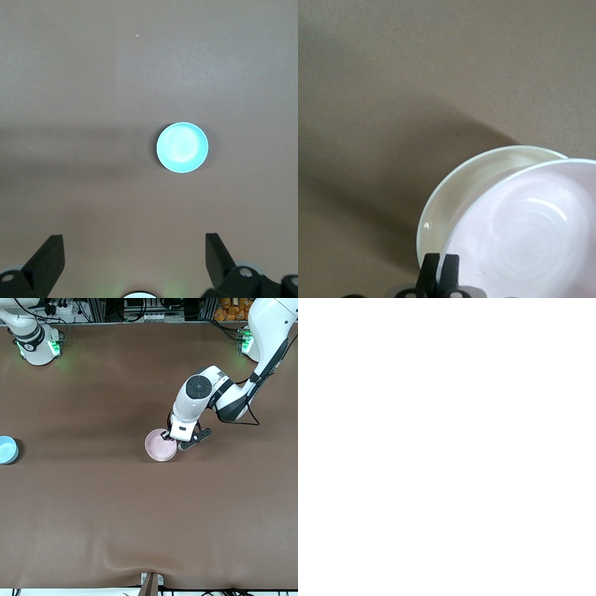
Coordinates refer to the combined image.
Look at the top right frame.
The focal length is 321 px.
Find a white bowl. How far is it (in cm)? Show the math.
Location: (451, 203)
Endpoints: (416, 238), (532, 146)
Span in pixels = sqrt((532 - 416)^2 + (238 - 146)^2) = 148 px
Actual span ≈ 10.3 cm
Distance from the camera = focal length * actual span / span in pixels = 321 * 10.3 / 148 = 22.3 cm
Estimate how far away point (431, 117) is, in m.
0.21
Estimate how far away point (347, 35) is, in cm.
19.5
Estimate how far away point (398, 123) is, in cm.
21.0
